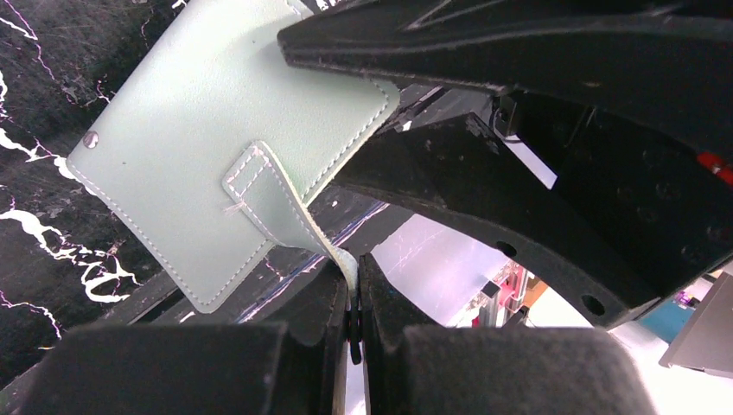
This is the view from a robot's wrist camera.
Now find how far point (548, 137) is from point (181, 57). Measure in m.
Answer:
Just about 0.140 m.
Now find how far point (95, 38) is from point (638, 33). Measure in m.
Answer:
Just about 0.202 m.
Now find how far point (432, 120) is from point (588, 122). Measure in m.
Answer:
Just about 0.258 m.
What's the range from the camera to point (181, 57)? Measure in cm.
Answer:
Maybe 13.6 cm.
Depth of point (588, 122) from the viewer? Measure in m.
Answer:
Maybe 0.117 m.
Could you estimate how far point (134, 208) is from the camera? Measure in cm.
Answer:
The depth is 14.6 cm.
